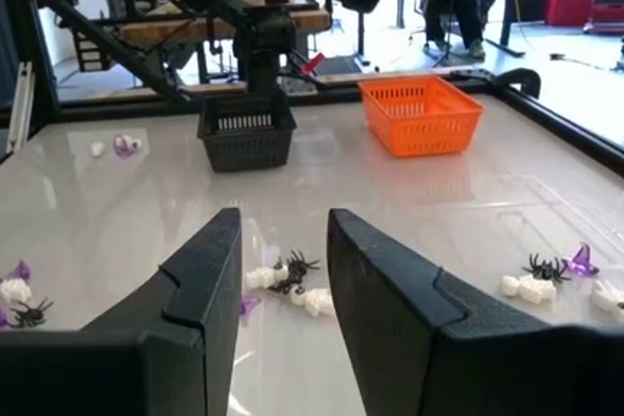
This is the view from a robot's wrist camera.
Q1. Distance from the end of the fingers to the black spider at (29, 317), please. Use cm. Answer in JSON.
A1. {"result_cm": 31.3}

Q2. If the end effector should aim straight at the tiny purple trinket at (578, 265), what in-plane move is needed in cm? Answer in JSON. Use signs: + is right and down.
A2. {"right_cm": 23.9, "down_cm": 14.5}

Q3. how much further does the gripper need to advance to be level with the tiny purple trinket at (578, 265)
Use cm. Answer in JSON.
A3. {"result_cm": 20.9}

